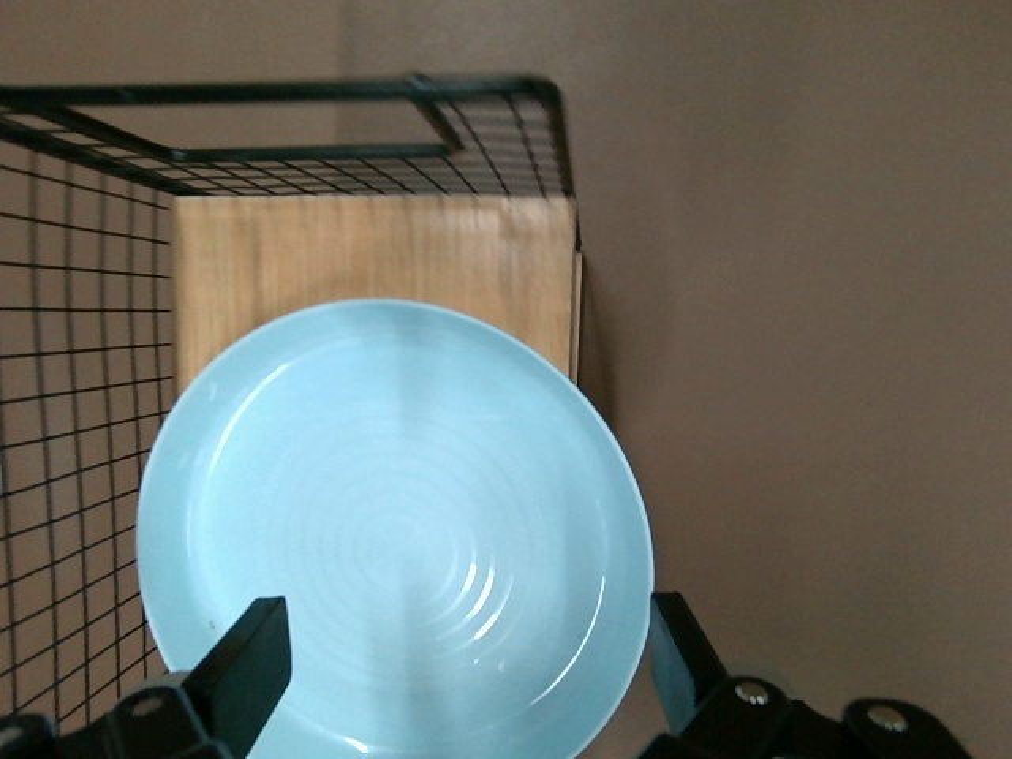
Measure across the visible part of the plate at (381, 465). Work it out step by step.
Actual size ≈ 17.5 cm
Opposite edges: (138, 529), (647, 529)
Size in the image = 647 - 138 = 509 px
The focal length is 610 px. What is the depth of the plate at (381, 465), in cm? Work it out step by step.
Distance from the camera = focal length × actual size / size in the image = 610 × 17.5 / 509 = 21.0 cm
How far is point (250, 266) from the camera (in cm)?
22.9
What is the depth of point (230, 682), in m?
0.118
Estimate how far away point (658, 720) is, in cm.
39.5
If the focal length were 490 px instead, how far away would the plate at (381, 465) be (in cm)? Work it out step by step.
Distance from the camera = focal length × actual size / size in the image = 490 × 17.5 / 509 = 16.8 cm
